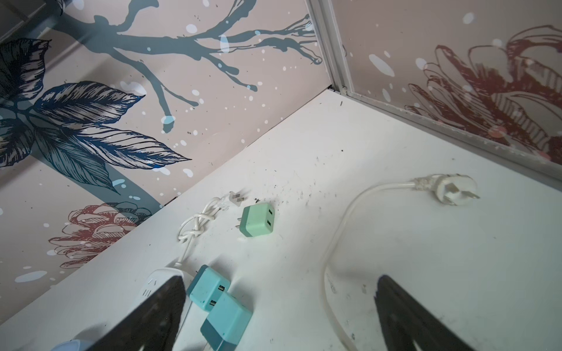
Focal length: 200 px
Considering only width, is the teal-green cube plug seen at column 258, row 215 too wide to pass between fingers opened to 30 millimetres?
[A] Yes [B] No
A
which way does the teal-green cube plug seen at column 258, row 215 move in the image to get to the teal plug seen at column 223, row 328, up or down?
[A] up [B] down
B
